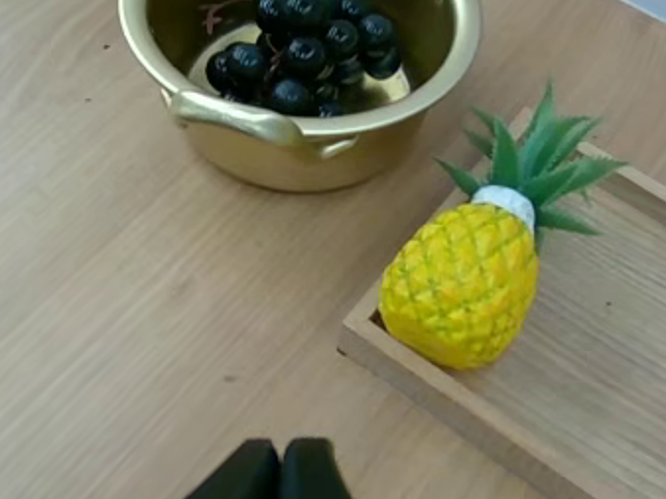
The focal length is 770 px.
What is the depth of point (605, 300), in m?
0.358
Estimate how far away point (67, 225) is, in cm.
36.0
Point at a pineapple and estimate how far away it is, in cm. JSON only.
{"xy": [460, 285], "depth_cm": 28.7}
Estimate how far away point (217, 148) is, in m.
0.356
